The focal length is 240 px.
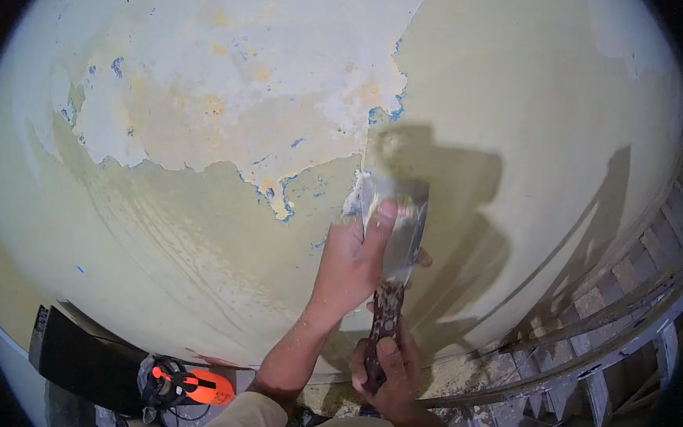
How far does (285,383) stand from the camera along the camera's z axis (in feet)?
0.84

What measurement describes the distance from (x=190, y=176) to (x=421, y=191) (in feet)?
0.70

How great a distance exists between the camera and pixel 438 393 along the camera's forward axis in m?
1.03

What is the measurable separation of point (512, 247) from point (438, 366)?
1206 mm

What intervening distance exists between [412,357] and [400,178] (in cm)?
17.4

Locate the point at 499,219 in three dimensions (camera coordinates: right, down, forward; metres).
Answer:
(0.211, 0.008, 0.275)

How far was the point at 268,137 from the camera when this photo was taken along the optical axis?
173mm

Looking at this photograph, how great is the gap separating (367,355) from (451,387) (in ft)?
4.51

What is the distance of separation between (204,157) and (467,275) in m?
0.42

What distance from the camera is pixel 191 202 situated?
20.8 cm

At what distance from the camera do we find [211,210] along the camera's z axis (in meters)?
0.22

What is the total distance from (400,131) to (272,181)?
0.12 m

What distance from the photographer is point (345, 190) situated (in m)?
0.22

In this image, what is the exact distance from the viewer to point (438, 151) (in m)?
0.20

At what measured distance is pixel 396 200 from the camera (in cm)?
21.0

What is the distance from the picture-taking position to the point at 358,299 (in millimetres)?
193

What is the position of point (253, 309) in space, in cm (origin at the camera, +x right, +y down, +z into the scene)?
(-15.0, 16.4, 37.3)

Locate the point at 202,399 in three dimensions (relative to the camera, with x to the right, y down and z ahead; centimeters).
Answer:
(-45.7, 61.5, 51.5)
